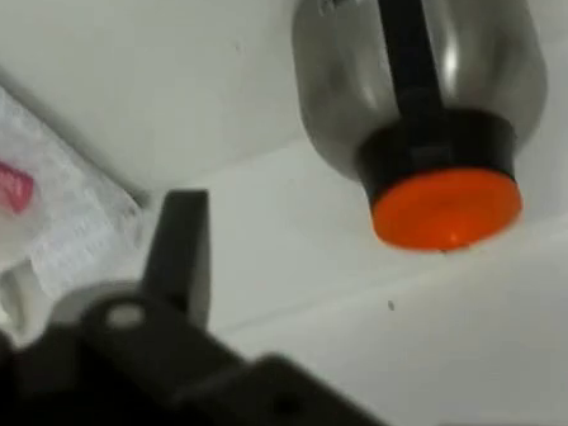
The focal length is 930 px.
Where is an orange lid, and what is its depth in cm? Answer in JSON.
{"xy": [448, 208], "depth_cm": 55.2}
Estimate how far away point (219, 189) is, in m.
0.82
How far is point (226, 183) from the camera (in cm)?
82.1
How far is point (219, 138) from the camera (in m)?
0.80
